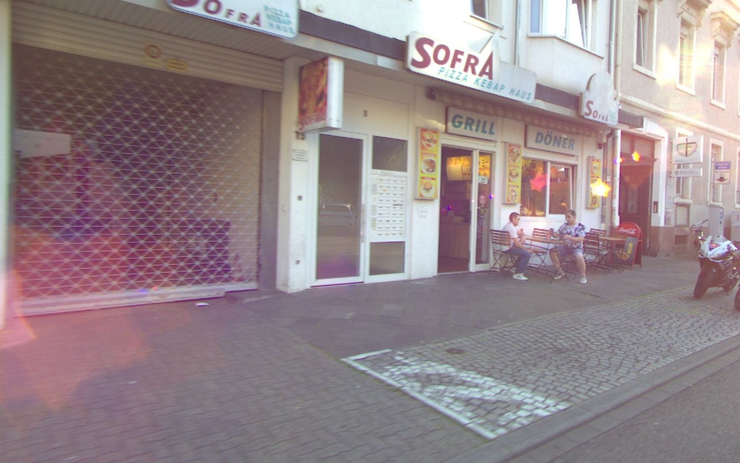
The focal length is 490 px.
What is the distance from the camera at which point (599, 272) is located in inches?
411

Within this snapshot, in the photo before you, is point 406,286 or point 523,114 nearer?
point 406,286

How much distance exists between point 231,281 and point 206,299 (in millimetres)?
902

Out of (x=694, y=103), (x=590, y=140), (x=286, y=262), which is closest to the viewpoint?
(x=286, y=262)

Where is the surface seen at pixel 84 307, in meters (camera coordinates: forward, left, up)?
(6.18, 3.42, -0.87)

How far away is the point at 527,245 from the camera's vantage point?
30.6 ft

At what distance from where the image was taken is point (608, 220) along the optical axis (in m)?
12.5

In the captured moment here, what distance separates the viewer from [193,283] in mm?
8225

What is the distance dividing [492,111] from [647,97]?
256 inches

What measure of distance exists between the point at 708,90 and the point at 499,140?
11280 millimetres

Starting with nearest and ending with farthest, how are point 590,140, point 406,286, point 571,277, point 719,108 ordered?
1. point 406,286
2. point 571,277
3. point 590,140
4. point 719,108

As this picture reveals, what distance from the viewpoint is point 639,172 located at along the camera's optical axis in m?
15.0

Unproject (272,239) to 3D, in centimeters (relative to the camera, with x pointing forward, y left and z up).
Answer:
(746, 144, -11)

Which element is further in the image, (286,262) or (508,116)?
(508,116)

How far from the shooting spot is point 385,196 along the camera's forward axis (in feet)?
27.2

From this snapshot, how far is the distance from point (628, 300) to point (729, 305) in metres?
1.56

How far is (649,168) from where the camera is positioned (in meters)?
14.8

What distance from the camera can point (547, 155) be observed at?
10.9 metres

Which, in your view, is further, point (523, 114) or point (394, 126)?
point (523, 114)

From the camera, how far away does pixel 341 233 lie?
10306mm

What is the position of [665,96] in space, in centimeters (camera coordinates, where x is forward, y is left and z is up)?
(1415, -881, 387)

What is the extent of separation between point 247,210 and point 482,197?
455cm

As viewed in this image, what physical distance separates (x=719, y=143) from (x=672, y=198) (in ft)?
16.1
